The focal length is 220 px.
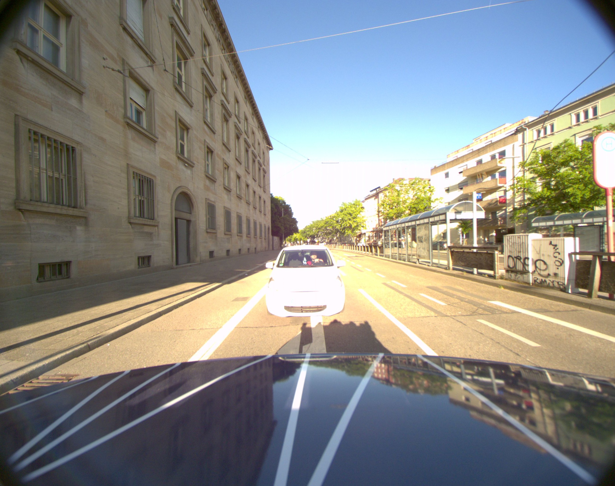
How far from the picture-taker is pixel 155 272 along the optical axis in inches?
409

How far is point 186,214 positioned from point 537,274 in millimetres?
16025

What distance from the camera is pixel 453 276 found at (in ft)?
28.2

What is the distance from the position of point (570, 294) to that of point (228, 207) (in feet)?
67.4

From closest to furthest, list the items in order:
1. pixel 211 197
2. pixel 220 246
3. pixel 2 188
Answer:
pixel 2 188, pixel 211 197, pixel 220 246

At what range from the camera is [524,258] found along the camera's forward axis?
6.16m

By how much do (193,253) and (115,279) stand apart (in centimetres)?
590

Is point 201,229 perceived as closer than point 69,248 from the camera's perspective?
No

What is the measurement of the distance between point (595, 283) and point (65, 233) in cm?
1376

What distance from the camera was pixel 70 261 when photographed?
6.70 meters

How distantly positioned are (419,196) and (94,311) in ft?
144

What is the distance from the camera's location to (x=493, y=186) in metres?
30.4

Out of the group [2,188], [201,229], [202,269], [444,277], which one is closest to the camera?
[2,188]

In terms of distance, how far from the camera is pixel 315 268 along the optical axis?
5.39 m

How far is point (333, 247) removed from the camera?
4647cm

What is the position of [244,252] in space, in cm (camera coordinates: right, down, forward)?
(-725, 76, 2430)

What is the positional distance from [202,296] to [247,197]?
71.4 feet

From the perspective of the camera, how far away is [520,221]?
2859 centimetres

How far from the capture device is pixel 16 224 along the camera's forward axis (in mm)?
5498

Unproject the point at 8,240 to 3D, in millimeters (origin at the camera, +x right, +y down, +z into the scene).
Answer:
(-7455, -133, 5367)

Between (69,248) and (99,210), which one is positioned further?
(99,210)

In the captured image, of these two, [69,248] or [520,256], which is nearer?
[520,256]

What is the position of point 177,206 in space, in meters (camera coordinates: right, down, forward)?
(-7.67, -2.27, 12.65)
